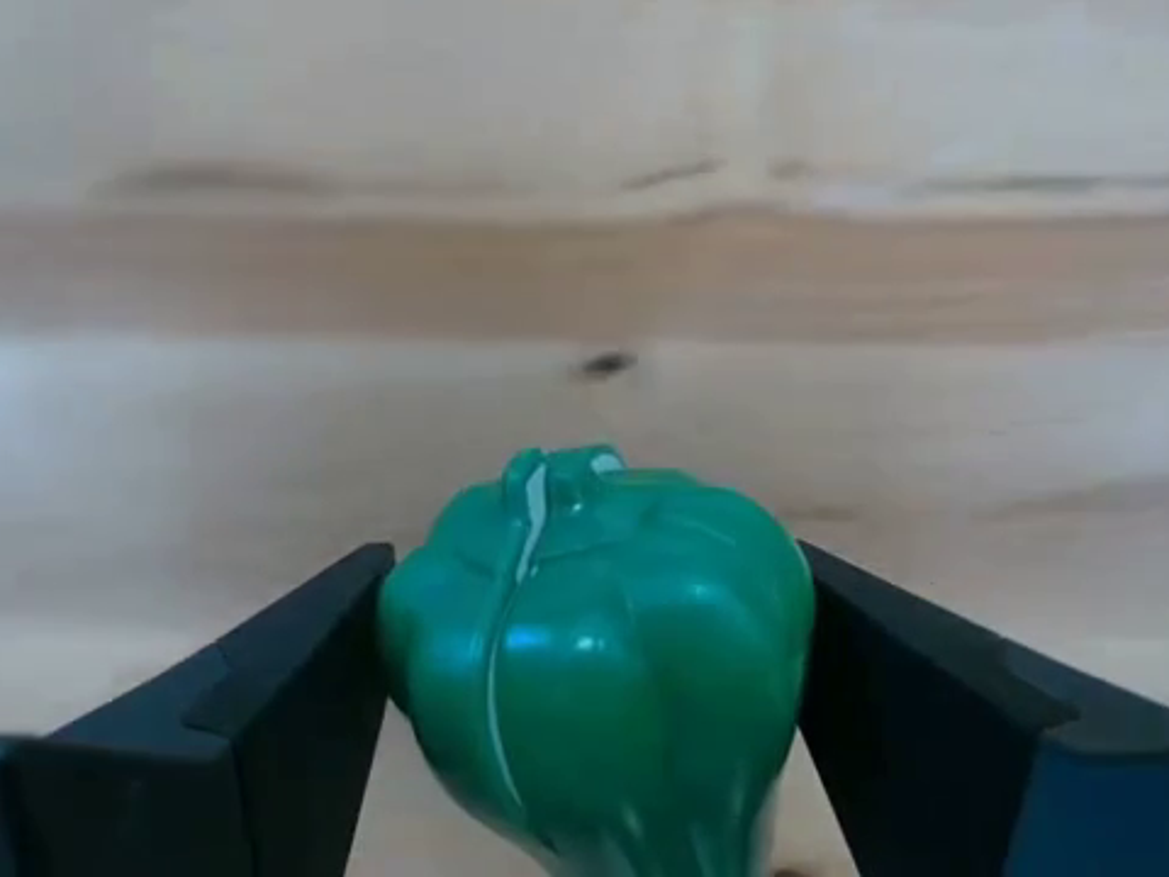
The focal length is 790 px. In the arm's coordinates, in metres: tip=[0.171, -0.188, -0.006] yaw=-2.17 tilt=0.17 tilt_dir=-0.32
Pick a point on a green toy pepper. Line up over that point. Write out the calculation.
Green toy pepper: at (595, 610)
Where the gripper would land: (593, 578)
Offset right in the picture ~ -0.002 m
Offset up in the picture ~ 0.008 m (measured parallel to the ground, though from here the point appears below the landing spot)
Picture right, in the arm's axes = (cos(yaw), sin(yaw)) = (cos(-2.17), sin(-2.17)) = (-0.564, -0.826)
Picture up, in the arm's axes = (-sin(yaw), cos(yaw)) = (0.826, -0.564)
Move = offset right * picture right + offset up * picture up = -0.002 * (-0.564, -0.826) + 0.008 * (0.826, -0.564) = (0.008, -0.003) m
New position = tip + move = (0.171, -0.188) + (0.008, -0.003) = (0.179, -0.191) m
Distance to move = sqrt(0.008**2 + (-0.003)**2) = 0.009 m
Lined up before moving (within 0.02 m)? 0.009 < 0.02, so yes
